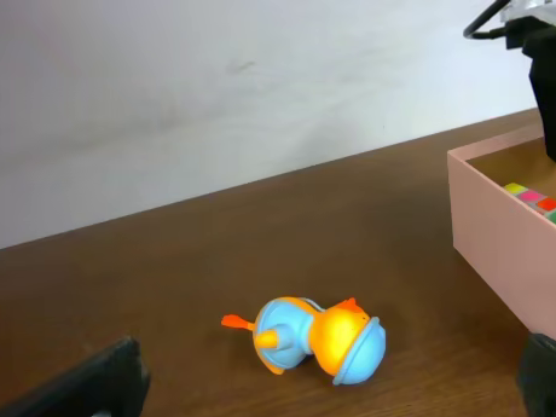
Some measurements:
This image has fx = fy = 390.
(1) left or right for the blue-orange duck toy at x=316, y=339
Solution: left
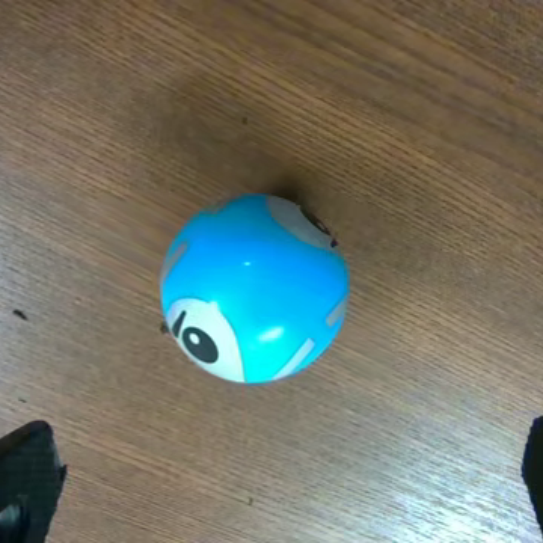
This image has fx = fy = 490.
(2) left or right for the blue ball
Solution: left
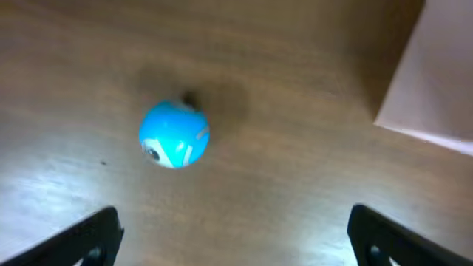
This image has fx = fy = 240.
(3) left or right for the small blue ball
Solution: left
